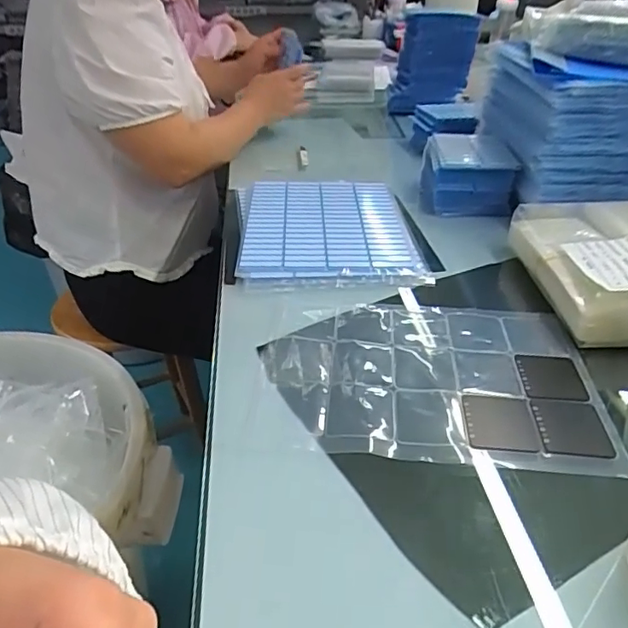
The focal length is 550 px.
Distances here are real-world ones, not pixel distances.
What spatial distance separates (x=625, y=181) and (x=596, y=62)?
0.14 m

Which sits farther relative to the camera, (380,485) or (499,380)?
(499,380)

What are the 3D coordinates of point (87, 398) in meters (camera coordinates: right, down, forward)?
(-0.313, 0.117, 0.767)

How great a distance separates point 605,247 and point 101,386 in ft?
2.12

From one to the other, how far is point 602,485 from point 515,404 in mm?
85

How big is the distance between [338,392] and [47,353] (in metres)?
0.56

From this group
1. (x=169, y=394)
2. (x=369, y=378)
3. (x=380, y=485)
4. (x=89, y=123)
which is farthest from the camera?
(x=169, y=394)

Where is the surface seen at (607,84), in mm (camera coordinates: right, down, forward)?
(311, -242, 586)

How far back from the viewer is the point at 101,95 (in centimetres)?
72.4

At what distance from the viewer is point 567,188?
0.65 meters

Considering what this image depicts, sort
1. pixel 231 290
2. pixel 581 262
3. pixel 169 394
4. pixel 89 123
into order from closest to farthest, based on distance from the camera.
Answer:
1. pixel 581 262
2. pixel 231 290
3. pixel 89 123
4. pixel 169 394

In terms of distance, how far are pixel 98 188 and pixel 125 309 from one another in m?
0.20

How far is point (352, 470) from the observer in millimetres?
383

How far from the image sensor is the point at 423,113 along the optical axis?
3.067ft

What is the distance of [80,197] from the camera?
86.2 cm

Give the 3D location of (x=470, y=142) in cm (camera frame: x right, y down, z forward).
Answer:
(21.6, -23.7, 76.5)

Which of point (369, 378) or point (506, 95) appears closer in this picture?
point (369, 378)

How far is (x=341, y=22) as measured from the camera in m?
1.85

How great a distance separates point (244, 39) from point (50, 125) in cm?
109.9

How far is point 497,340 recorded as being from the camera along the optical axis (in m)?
0.51

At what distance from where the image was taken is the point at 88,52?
0.70 meters

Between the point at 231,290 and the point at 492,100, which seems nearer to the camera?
the point at 231,290

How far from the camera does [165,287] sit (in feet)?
3.11
